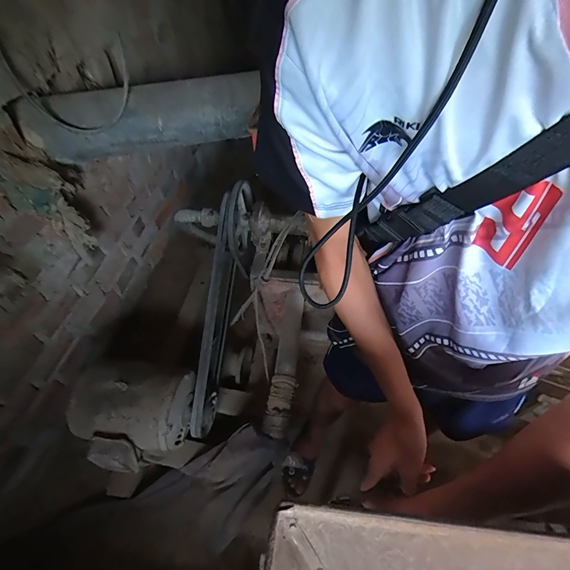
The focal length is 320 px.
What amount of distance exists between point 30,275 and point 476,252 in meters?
1.236

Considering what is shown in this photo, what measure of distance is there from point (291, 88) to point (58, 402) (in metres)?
1.402

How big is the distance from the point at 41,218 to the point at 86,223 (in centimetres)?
12.3

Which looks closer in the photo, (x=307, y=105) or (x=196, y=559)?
(x=307, y=105)

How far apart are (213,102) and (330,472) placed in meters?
1.370

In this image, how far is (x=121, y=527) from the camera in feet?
3.318

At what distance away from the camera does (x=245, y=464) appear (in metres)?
1.006

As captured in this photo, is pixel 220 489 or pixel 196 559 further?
pixel 220 489

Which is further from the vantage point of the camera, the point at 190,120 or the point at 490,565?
the point at 190,120

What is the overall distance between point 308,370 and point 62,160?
1.233m

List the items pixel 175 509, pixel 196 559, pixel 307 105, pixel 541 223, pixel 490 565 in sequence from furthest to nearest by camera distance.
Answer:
pixel 175 509 > pixel 196 559 > pixel 490 565 > pixel 541 223 > pixel 307 105

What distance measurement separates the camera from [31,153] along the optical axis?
1.028 metres

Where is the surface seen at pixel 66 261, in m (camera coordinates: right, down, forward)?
(-0.795, -0.087, 1.180)

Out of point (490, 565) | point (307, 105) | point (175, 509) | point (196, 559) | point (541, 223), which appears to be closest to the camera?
point (307, 105)

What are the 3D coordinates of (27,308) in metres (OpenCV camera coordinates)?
(-0.831, 0.077, 1.044)

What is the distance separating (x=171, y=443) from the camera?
102.9 cm

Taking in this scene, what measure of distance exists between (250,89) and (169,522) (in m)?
1.475

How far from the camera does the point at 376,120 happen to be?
0.229 metres

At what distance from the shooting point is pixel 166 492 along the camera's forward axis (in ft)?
3.714

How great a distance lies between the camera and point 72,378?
126.3 cm

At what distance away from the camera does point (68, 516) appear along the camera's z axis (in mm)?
1069

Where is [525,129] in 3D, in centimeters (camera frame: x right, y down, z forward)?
(14.7, -9.5, 19.8)

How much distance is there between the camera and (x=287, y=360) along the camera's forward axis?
102.2cm
